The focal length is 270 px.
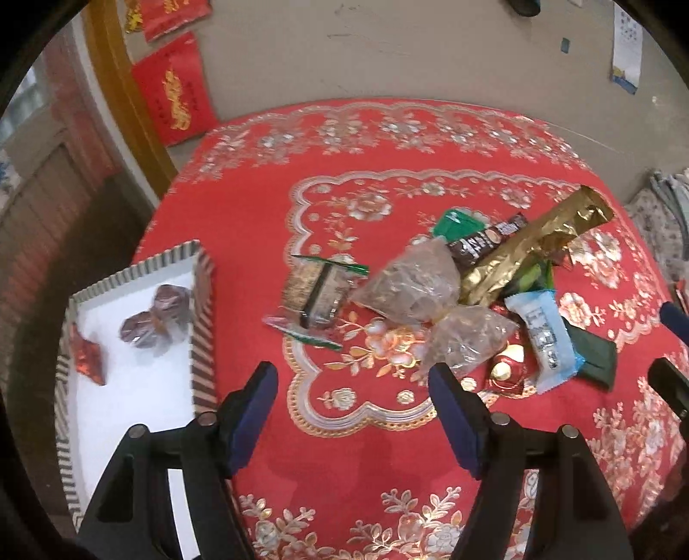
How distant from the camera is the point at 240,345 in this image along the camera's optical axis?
0.199 metres

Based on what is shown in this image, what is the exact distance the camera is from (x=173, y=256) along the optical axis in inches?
8.26

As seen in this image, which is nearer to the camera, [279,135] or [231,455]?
[231,455]

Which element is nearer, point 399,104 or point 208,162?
point 208,162

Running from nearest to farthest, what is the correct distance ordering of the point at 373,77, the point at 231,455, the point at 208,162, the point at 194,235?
the point at 231,455, the point at 194,235, the point at 208,162, the point at 373,77

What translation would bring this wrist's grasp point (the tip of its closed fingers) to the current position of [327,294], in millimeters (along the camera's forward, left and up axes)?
(61, 16, 36)

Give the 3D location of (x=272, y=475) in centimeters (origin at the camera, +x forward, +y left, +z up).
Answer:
(15.0, 5.5, -12.6)

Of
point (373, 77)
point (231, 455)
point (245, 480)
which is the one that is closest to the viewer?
point (231, 455)

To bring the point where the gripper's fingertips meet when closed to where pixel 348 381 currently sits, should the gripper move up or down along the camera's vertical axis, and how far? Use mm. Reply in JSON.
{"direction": "down", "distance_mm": 26}

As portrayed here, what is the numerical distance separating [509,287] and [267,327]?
0.206m

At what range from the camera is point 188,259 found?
219 millimetres

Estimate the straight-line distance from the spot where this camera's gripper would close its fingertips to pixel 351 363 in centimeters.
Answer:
6.1

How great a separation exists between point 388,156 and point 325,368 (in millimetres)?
284

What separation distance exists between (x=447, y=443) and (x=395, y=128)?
0.436 metres

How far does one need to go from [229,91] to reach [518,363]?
2.183ft

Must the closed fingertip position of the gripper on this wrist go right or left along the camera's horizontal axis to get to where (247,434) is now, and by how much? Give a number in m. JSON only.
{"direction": "left", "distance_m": 0.035}

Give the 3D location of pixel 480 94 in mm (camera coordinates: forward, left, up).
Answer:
(432, -307, 476)

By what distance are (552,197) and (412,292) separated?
12.17 inches

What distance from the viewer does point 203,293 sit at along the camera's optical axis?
0.200m

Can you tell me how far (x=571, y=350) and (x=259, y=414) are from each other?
215 millimetres

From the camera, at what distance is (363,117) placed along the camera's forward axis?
39.2 centimetres

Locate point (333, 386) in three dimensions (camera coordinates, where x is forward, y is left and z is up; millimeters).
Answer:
(182, 13, -64)

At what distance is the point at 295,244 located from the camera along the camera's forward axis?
9.74 inches

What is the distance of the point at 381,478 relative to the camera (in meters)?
0.148

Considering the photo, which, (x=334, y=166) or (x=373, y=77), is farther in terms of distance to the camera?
(x=373, y=77)

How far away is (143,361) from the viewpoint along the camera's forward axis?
0.189 m

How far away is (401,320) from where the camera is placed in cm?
19.3
